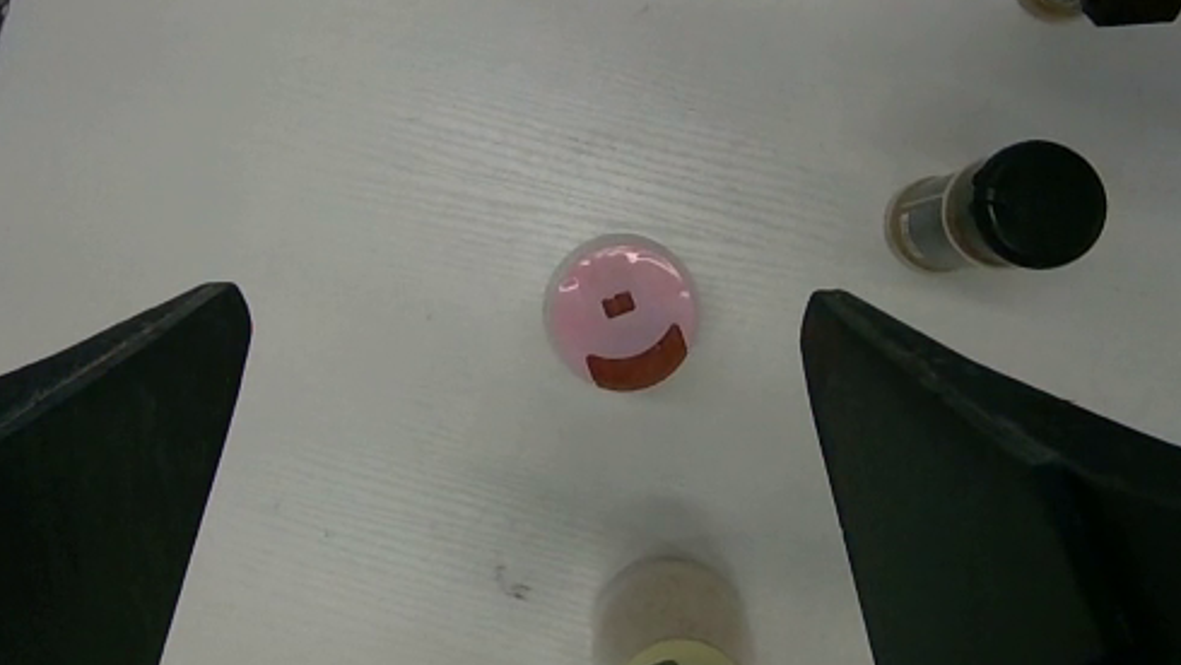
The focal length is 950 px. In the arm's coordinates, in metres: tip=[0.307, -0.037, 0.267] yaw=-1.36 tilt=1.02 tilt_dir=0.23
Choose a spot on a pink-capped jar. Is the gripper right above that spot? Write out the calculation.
Pink-capped jar: at (623, 314)
Spot straight below the gripper: (554, 317)
Gap right in the picture ≈ 0.022 m
Gap up in the picture ≈ 0.000 m
Picture right, in the arm's axes = (cos(yaw), sin(yaw)) = (cos(-1.36), sin(-1.36)) = (0.209, -0.978)
Picture up, in the arm's axes = (-sin(yaw), cos(yaw)) = (0.978, 0.209)
Move = gap right × picture right + gap up × picture up = 0.022 × (0.209, -0.978) + 0.000 × (0.978, 0.209) = (0.005, -0.022) m
Goal = tip + move = (0.307, -0.037) + (0.005, -0.022) = (0.312, -0.059) m
Distance to move = √(0.005² + (-0.022)²) = 0.023 m
Lined up (within 0.02 m)? 0.023 ≥ 0.02, so no
